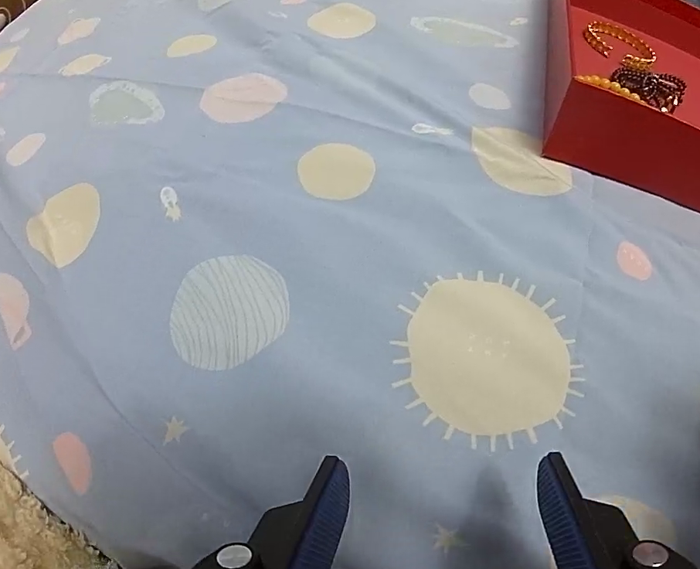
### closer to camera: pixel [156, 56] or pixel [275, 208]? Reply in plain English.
Going with pixel [275, 208].

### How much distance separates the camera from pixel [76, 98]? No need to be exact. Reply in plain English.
25 cm from the camera.

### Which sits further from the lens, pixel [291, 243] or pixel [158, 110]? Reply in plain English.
Farther: pixel [158, 110]

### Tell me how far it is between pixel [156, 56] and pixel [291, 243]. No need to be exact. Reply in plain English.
I get 19 cm.

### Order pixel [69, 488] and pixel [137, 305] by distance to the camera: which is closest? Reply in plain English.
The nearer one is pixel [69, 488].

